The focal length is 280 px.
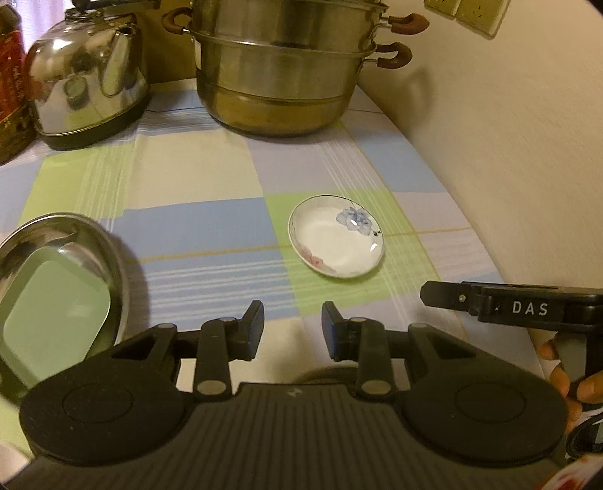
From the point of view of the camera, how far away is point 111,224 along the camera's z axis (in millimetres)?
271

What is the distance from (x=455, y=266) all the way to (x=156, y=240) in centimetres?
35.6

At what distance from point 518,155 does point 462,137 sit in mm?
108

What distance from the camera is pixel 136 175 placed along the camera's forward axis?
0.317 m

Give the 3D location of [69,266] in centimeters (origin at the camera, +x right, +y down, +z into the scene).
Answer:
(-23.2, 2.9, 22.0)

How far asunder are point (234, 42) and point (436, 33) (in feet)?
1.131

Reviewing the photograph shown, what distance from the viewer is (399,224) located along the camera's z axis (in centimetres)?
34.1

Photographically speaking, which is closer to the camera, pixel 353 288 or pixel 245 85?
pixel 353 288

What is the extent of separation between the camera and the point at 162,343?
0.260 ft

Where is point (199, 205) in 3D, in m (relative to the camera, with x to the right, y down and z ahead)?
(-0.108, -0.038, 0.307)

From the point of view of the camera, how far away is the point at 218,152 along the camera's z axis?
36.3 centimetres

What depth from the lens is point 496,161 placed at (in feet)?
1.031

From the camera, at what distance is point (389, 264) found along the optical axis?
0.991 ft

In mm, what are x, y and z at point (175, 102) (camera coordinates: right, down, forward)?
(-211, -242, 426)

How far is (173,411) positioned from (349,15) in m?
0.380

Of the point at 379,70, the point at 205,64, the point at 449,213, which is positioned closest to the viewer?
the point at 205,64

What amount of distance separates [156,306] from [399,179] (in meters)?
0.364

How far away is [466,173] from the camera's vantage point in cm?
37.2

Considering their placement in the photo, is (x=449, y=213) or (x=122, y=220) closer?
(x=122, y=220)

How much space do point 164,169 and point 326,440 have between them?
35.9cm

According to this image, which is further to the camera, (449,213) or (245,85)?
(449,213)

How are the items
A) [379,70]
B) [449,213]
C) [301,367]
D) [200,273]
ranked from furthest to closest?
[379,70], [449,213], [200,273], [301,367]

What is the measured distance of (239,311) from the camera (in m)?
0.244
